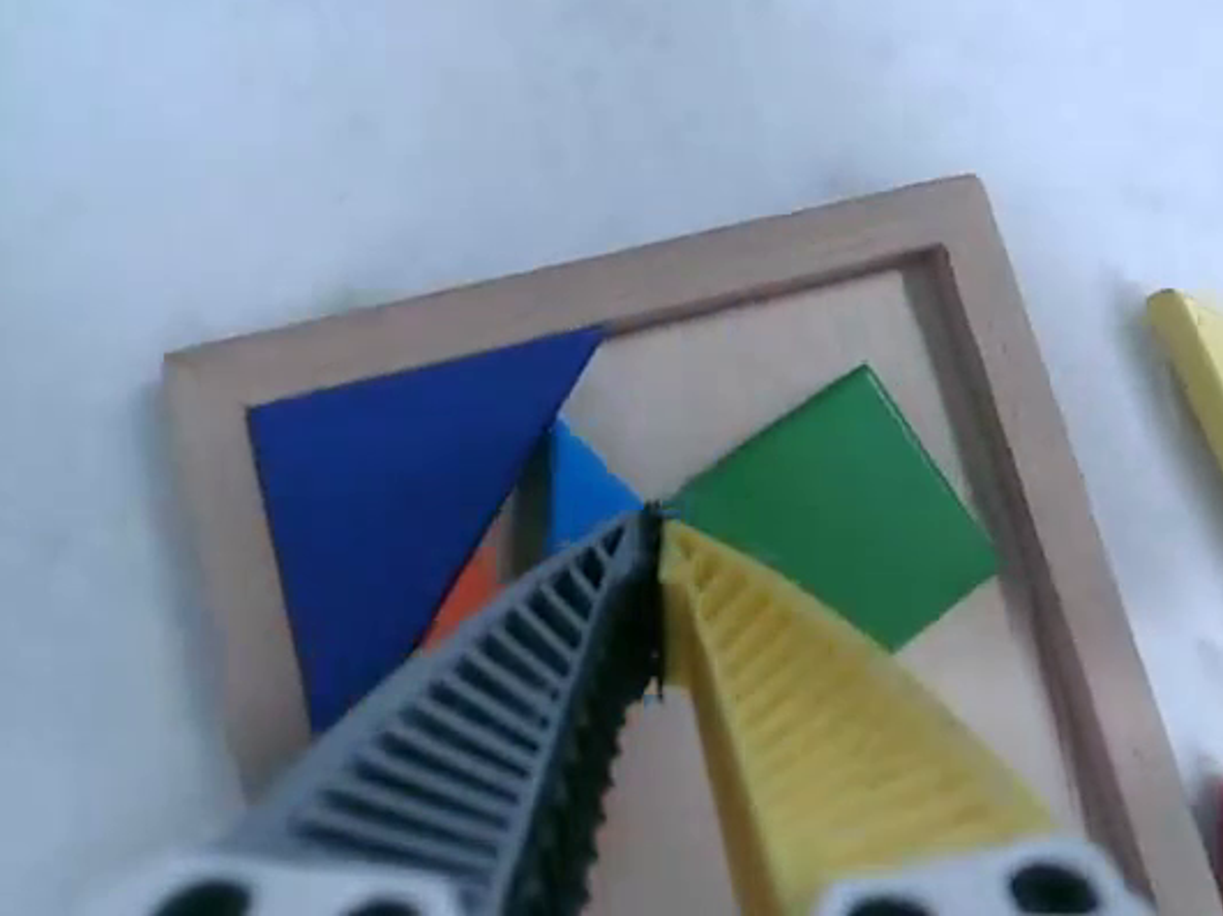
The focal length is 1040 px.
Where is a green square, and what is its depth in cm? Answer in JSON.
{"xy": [838, 501], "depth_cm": 14.8}
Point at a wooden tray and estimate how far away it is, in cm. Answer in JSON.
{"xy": [672, 266], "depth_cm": 15.2}
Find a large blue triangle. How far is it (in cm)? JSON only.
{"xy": [393, 476], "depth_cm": 13.9}
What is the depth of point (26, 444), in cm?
13.9
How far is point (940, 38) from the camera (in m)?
0.177
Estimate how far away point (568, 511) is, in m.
0.142
